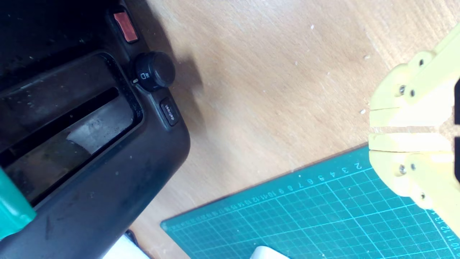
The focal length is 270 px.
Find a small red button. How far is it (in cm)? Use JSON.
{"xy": [125, 26], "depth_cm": 25.4}
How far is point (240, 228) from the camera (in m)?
0.428
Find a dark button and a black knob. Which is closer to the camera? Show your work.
Dark button: pixel (169, 111), depth ≈ 29.1 cm
Black knob: pixel (155, 71), depth ≈ 25.0 cm
Depths: 25.0 < 29.1
Closer to the camera: black knob
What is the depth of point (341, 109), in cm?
26.4
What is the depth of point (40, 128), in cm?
18.8
